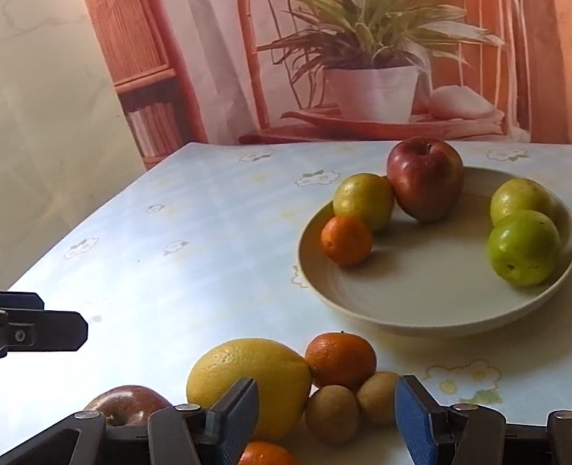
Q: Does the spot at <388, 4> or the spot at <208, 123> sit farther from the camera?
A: the spot at <208, 123>
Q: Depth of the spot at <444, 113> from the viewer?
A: about 23.1 inches
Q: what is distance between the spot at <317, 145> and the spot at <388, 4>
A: about 8.4 inches
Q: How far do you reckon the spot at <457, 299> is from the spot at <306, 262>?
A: about 4.1 inches
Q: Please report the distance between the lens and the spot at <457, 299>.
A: about 10.6 inches
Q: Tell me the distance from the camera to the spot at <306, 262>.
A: about 12.3 inches
